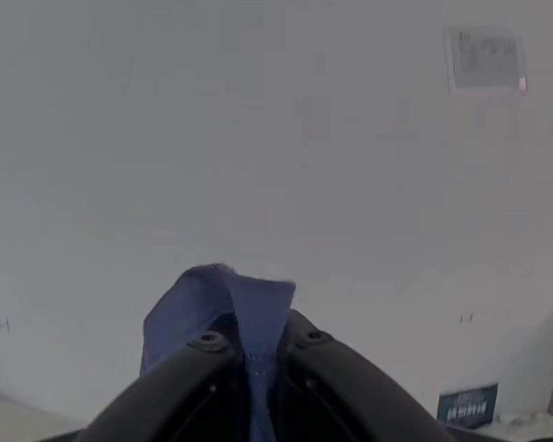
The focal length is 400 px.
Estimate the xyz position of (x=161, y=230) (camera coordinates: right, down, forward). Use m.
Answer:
(-0.273, 0.029, 0.927)

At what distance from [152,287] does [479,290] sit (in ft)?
2.69

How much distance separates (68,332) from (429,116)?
108.7 centimetres

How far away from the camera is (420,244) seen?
36.44 inches

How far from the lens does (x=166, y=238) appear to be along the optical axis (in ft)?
3.05

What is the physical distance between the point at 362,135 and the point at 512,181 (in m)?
0.42

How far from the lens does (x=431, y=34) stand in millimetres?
853

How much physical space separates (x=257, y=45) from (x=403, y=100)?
1.221 ft

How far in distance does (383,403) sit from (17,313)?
3.932ft

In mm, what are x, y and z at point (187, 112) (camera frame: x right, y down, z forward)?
(-209, -251, 885)

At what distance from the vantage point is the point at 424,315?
95.1 centimetres

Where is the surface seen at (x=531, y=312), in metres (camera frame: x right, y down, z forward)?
(0.697, 0.282, 0.951)

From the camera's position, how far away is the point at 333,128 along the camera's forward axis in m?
0.89

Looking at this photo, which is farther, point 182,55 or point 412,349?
point 412,349

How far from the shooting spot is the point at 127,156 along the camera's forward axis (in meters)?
0.90

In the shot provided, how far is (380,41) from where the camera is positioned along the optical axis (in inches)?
33.75

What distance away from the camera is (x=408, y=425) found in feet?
0.21

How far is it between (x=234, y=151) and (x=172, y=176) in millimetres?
159

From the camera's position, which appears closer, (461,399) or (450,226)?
(450,226)

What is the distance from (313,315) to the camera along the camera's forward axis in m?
0.95
